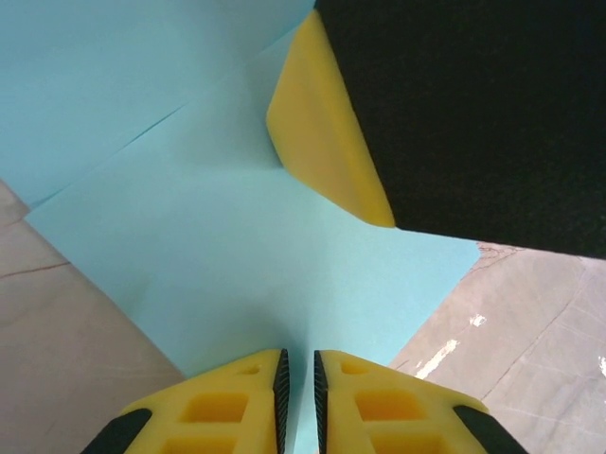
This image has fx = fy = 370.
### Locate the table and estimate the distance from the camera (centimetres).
column 67, row 359, 7.2 cm

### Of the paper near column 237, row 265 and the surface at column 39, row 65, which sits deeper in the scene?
The paper near column 237, row 265.

